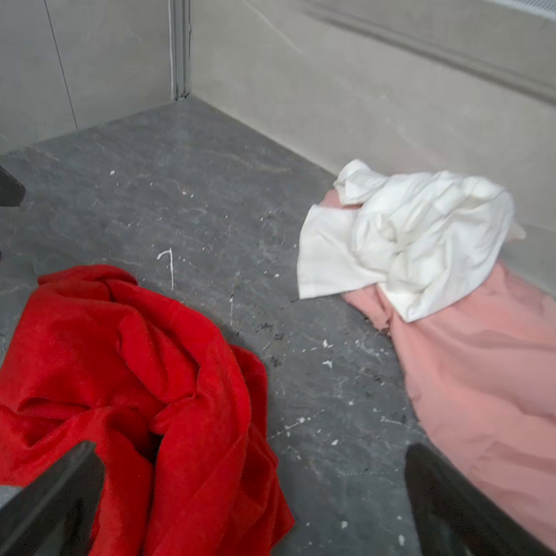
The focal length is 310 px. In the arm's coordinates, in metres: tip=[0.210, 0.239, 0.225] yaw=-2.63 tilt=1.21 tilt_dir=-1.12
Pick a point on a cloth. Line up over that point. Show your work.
Cloth: at (122, 371)
Where the gripper would land: (218, 518)
Offset right in the image: about -0.080 m
Offset up in the image: about 0.087 m
Image right, in the arm's axes = (cos(yaw), sin(yaw)) = (cos(-2.63), sin(-2.63)) = (-0.872, -0.490)
Image up, in the arm's axes = (-sin(yaw), cos(yaw)) = (0.490, -0.872)
Move = offset right * image right + offset up * image up = -0.080 * (-0.872, -0.490) + 0.087 * (0.490, -0.872) = (0.112, -0.037) m
Target = tip + move = (0.210, 0.239) + (0.112, -0.037) = (0.322, 0.202) m
Distance to move = sqrt(0.112^2 + (-0.037)^2) = 0.118 m
Lined up to begin with (within 0.02 m)? 0.118 >= 0.02, so no
